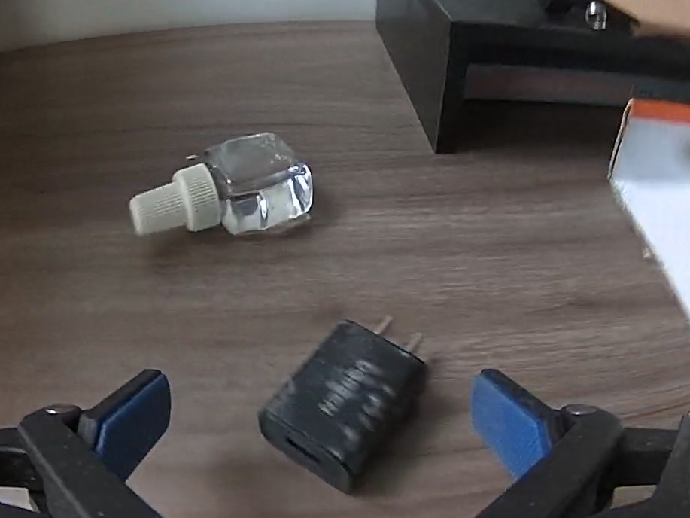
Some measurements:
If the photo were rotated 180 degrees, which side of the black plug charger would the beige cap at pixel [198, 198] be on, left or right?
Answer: right
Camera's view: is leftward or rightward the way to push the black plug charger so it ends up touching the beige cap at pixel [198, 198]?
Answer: leftward
